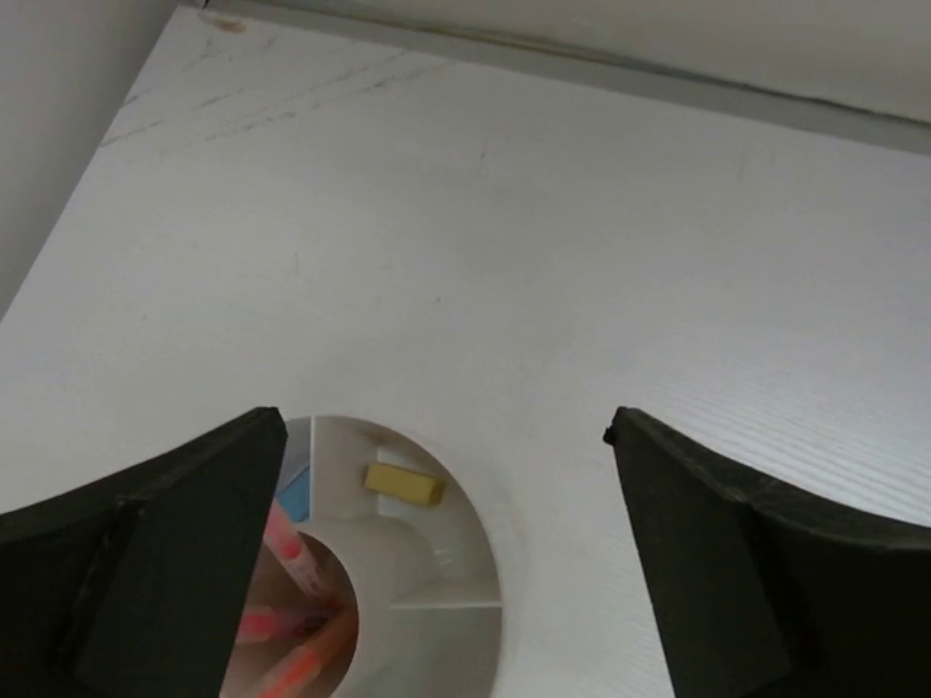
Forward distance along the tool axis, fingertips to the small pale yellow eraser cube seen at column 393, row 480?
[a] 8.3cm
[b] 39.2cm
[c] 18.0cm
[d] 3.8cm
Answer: [d]
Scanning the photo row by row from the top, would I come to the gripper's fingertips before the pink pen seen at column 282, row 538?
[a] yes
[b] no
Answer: [a]
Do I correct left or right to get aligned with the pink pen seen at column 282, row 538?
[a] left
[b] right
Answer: [a]
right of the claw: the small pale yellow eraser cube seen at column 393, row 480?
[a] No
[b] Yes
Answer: [a]
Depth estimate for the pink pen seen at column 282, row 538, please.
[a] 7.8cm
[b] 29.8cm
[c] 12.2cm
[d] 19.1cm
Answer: [d]
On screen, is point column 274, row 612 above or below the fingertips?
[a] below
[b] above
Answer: [a]
